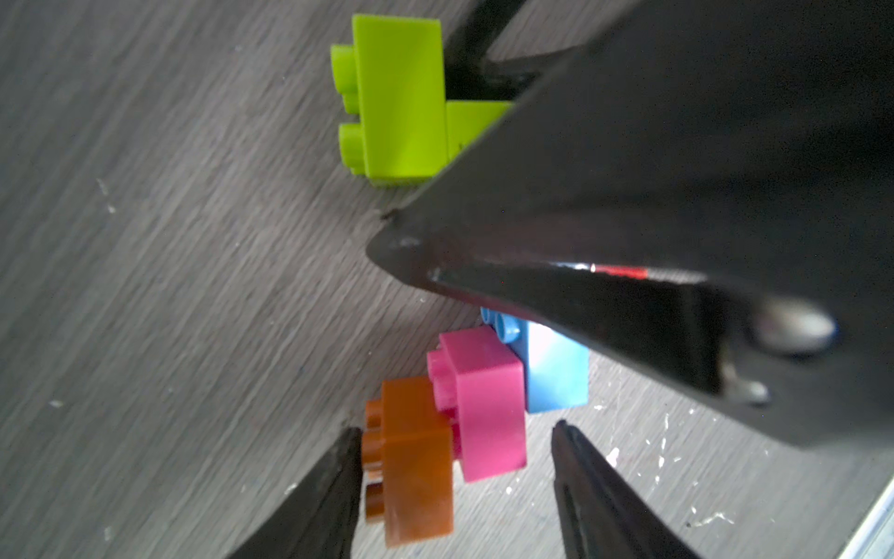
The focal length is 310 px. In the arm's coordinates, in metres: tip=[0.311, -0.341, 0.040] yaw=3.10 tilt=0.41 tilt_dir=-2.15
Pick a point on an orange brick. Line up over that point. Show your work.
Orange brick: pixel (416, 464)
Spot straight below the gripper: (453, 447)
Offset right in the picture: about -0.012 m
Offset up in the picture: about 0.005 m (measured in the arm's xy plane; from this camera angle, the point appears below the landing spot)
Picture right, in the arm's axes = (cos(yaw), sin(yaw)) = (cos(3.10), sin(3.10)) = (-0.999, 0.042)
Picture up, in the arm's axes = (-sin(yaw), cos(yaw)) = (-0.042, -0.999)
Move = offset right * picture right + offset up * picture up = -0.012 * (-0.999, 0.042) + 0.005 * (-0.042, -0.999) = (0.012, -0.005) m
Target = tip + move = (0.311, -0.341) + (0.012, -0.005) = (0.323, -0.346) m
Distance to move = sqrt(0.012^2 + (-0.005)^2) = 0.013 m
Lined up already (within 0.02 m)? 0.013 < 0.02, so yes
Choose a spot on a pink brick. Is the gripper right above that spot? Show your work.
Pink brick: pixel (484, 402)
Spot straight below the gripper: (453, 447)
Offset right in the picture: about 0.005 m
Offset up in the picture: about 0.019 m
Picture right, in the arm's axes = (cos(yaw), sin(yaw)) = (cos(3.10), sin(3.10)) = (-0.999, 0.042)
Picture up, in the arm's axes = (-sin(yaw), cos(yaw)) = (-0.042, -0.999)
Move = offset right * picture right + offset up * picture up = 0.005 * (-0.999, 0.042) + 0.019 * (-0.042, -0.999) = (-0.006, -0.019) m
Target = tip + move = (0.311, -0.341) + (-0.006, -0.019) = (0.305, -0.360) m
Distance to move = sqrt((-0.006)^2 + (-0.019)^2) = 0.01992 m
Lined up (within 0.02 m)? 0.01992 < 0.02, so yes
